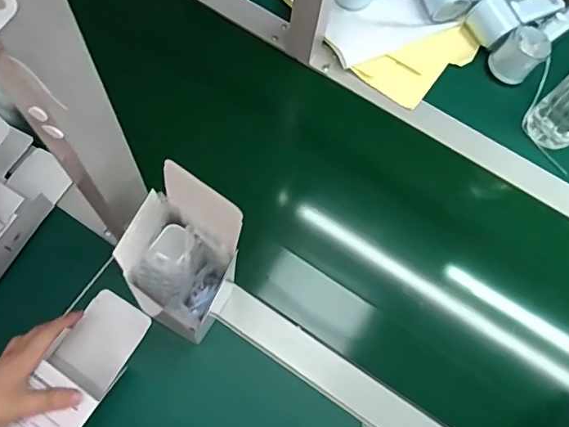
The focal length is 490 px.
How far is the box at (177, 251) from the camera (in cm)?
41.8
